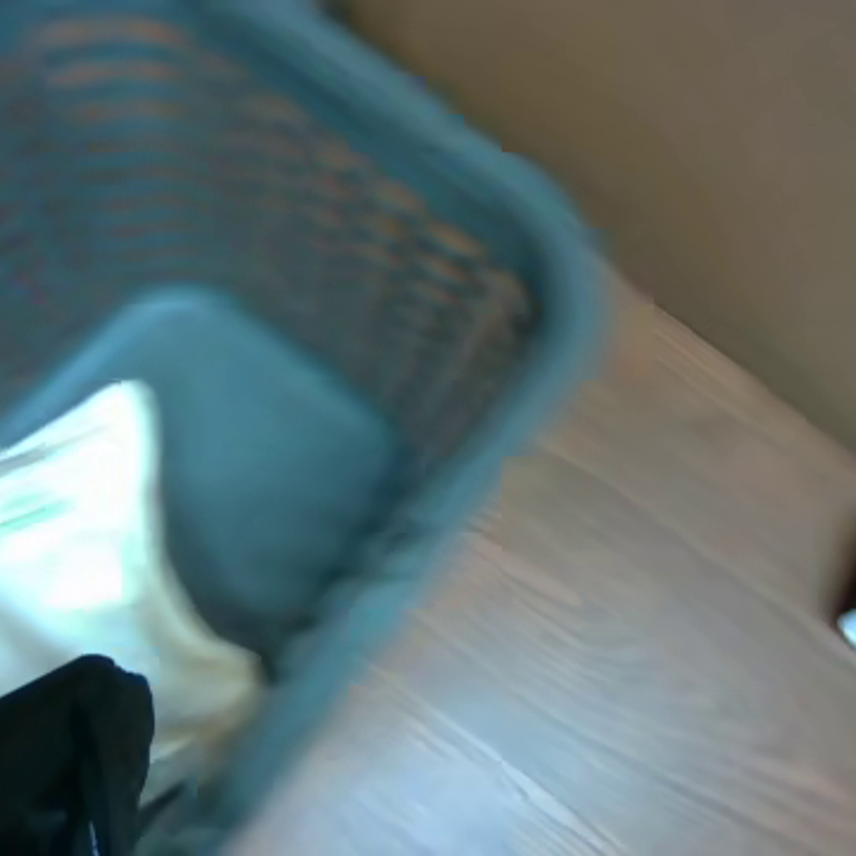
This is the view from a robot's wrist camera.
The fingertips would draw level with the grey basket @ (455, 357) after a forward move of 32.7 cm.
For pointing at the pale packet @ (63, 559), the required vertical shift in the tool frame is down.
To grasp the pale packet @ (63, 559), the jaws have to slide left.
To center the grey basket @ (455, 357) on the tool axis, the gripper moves 2.7 cm to the left and 7.8 cm down.
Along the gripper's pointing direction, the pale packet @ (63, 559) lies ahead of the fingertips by 27.9 cm.
